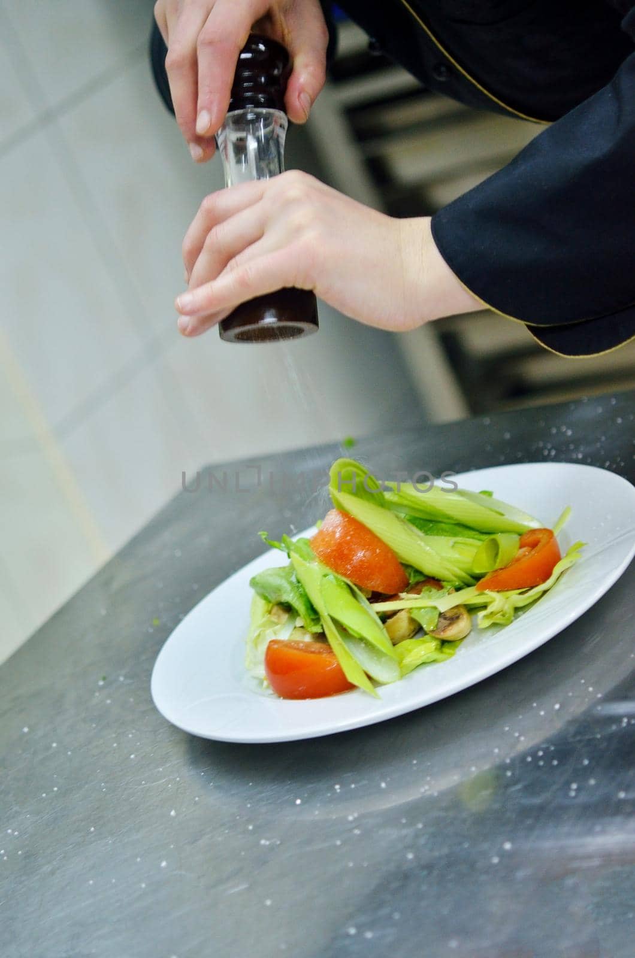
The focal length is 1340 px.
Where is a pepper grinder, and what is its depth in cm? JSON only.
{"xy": [250, 163], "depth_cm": 73.4}
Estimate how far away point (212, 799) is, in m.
0.67
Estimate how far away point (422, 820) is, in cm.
59.8
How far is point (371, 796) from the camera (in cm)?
62.3
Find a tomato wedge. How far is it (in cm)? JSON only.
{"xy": [358, 554], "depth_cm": 72.0}
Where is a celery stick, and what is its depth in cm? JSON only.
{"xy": [331, 630], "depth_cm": 68.5}
